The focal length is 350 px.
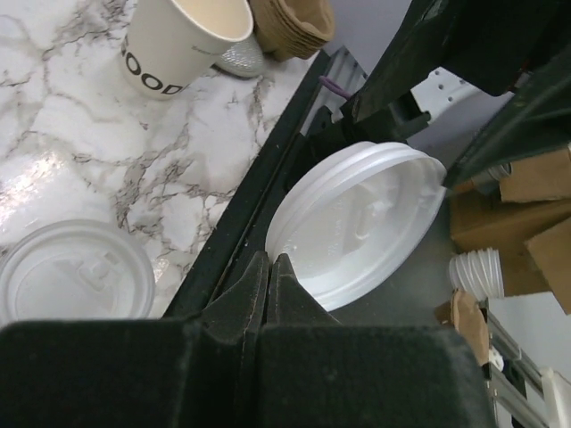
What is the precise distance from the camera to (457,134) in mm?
651

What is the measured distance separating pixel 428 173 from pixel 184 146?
26.1cm

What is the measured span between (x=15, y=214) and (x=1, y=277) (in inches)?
1.70

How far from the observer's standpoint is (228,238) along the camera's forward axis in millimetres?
352

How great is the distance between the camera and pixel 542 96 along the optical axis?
0.433ft

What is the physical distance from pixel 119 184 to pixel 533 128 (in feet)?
0.936

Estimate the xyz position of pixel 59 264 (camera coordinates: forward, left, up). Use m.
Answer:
(0.237, 0.157, -0.032)

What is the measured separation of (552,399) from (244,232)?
0.791m

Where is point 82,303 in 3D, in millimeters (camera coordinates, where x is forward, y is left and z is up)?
(241, 143, -59)

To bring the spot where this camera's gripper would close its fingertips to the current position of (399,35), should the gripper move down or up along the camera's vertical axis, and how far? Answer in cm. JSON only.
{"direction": "up", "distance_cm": 10.2}

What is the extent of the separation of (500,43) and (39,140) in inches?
12.05

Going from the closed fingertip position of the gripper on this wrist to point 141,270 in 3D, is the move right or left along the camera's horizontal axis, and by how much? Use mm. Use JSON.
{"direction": "left", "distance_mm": 105}

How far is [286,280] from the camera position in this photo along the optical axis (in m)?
0.110

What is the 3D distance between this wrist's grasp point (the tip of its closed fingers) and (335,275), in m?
0.044

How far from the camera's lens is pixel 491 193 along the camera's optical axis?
688 millimetres

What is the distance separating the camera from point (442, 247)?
689mm

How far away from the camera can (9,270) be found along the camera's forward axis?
0.719 ft

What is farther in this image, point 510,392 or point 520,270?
point 520,270

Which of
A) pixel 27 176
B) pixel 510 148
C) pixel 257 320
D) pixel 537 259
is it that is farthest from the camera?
pixel 537 259

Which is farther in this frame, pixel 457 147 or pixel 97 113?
pixel 457 147

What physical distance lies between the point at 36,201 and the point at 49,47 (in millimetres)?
137

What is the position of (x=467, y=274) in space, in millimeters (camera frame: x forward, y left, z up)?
(628, -324, -101)

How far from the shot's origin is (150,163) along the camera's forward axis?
31.5 cm

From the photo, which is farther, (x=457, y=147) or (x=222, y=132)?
(x=457, y=147)

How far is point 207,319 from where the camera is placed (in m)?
0.080

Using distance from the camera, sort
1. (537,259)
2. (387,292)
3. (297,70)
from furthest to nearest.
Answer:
(537,259) → (297,70) → (387,292)

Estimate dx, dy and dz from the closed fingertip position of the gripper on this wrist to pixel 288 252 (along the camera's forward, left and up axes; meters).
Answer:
(0.005, -0.007, 0.004)
